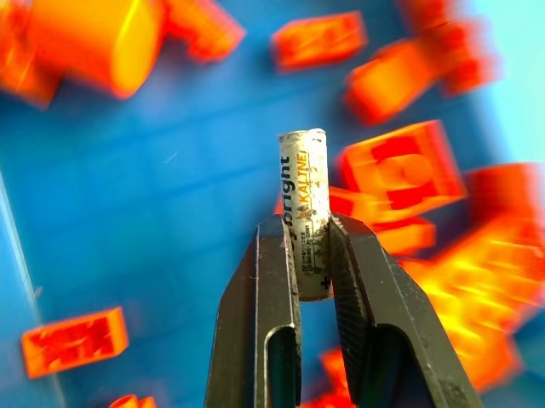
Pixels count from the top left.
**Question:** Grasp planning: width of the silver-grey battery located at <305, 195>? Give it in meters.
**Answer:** 0.013 m

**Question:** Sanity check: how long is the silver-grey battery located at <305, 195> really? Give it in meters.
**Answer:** 0.047 m

